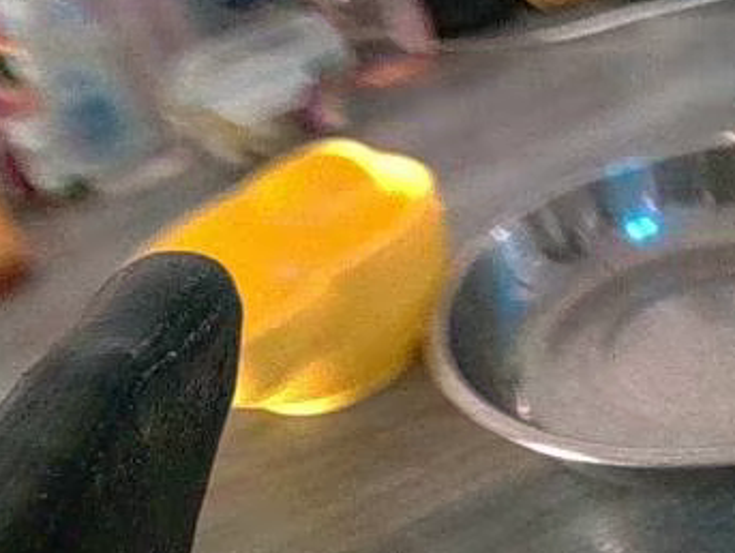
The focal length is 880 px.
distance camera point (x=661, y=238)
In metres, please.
0.292

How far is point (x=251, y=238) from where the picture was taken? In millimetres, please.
327

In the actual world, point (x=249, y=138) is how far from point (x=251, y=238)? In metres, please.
0.212

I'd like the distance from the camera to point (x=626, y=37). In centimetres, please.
54.0

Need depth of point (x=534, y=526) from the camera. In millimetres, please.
220

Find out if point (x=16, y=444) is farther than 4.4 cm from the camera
yes

